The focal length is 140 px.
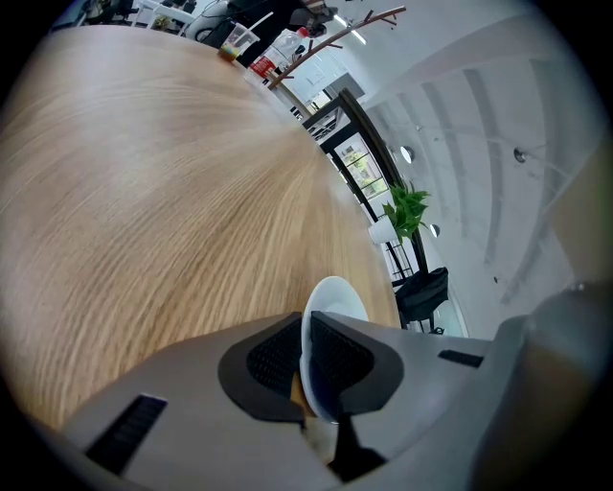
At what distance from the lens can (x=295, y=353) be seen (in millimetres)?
90

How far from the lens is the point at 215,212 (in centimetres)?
8.9

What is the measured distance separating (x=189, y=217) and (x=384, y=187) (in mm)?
6432

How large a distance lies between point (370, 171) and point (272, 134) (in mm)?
6138

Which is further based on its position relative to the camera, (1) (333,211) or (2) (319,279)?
(1) (333,211)

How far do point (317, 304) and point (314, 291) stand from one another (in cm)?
1.6

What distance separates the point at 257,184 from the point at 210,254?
0.088 m

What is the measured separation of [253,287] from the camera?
91mm

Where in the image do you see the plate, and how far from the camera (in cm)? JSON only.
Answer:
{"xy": [335, 295], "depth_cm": 14.9}

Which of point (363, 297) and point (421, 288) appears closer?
point (363, 297)

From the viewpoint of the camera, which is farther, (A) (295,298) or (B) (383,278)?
(B) (383,278)

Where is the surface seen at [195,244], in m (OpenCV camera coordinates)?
(-0.063, 0.001, 0.072)

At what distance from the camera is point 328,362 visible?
80mm

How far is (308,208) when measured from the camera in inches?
8.04

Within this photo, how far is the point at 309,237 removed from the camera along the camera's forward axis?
175 mm

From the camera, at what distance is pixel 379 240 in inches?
21.01

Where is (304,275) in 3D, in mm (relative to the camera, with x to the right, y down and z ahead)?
(-1, 32, 138)

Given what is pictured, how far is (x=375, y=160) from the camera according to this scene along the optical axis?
63.6 centimetres
